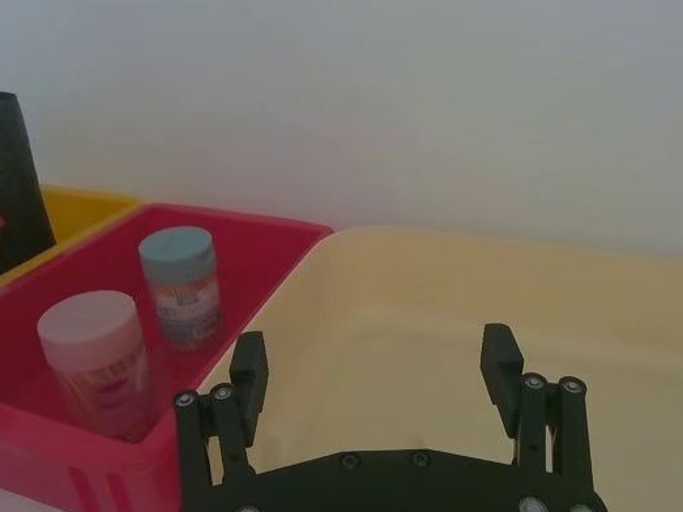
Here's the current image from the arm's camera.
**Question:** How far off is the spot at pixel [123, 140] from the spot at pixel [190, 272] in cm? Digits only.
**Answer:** 21.3

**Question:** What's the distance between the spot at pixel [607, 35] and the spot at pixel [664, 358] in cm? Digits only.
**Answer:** 22.4

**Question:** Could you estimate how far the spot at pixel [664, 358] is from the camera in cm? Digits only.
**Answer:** 35.6

